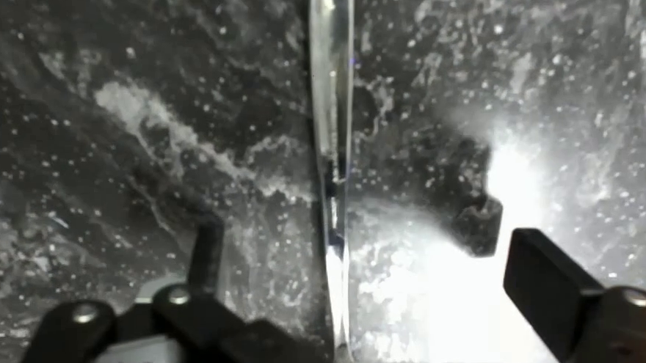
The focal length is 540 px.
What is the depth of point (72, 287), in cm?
16.0
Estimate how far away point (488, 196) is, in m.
0.163
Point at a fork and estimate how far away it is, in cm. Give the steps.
Location: (335, 143)
Opposite edges: (314, 144), (351, 144)
Size in the image = 351 − 314 = 37 px
True size ≈ 1.0 cm
Depth = focal length × true size / size in the image = 540 × 1.0 / 37 = 14.6 cm
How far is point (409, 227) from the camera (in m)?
0.164
